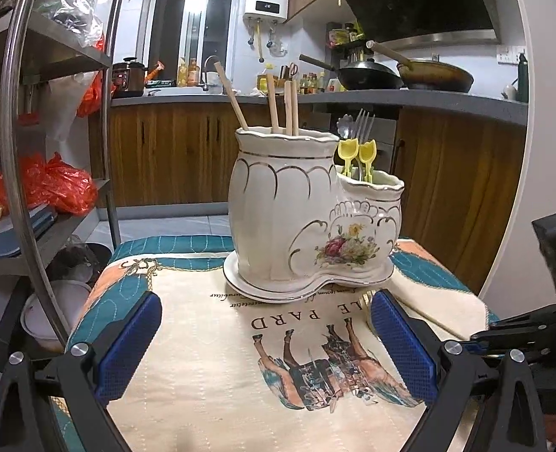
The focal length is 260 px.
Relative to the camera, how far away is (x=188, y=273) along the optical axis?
0.852 feet

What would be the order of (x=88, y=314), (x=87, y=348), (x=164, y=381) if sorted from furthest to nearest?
(x=88, y=314) → (x=164, y=381) → (x=87, y=348)

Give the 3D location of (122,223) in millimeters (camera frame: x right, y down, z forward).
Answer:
(-989, -11, 1454)

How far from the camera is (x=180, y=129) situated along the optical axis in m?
1.40

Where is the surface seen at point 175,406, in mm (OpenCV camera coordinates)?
(-63, 115, 127)

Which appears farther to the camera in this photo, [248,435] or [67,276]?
[67,276]

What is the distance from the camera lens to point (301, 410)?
0.14 meters

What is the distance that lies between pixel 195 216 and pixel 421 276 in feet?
5.08

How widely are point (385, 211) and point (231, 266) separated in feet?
0.50

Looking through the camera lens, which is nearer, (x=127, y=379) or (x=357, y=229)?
(x=127, y=379)

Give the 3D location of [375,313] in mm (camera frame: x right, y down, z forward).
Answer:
(45, 40, 109)

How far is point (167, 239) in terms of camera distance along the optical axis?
0.956ft

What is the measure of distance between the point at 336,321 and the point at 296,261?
0.07m

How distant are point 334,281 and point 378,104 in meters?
0.67

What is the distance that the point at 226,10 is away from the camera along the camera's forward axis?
1.68m

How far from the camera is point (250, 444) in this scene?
0.11 metres

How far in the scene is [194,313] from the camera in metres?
0.21

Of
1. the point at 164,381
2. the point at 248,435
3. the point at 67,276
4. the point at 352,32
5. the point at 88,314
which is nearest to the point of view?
the point at 248,435

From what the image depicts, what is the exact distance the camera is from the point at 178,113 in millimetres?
1364

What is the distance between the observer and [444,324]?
0.21m

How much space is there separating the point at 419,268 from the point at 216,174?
1.46 metres

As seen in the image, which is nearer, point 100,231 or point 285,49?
point 100,231

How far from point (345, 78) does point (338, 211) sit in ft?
3.82
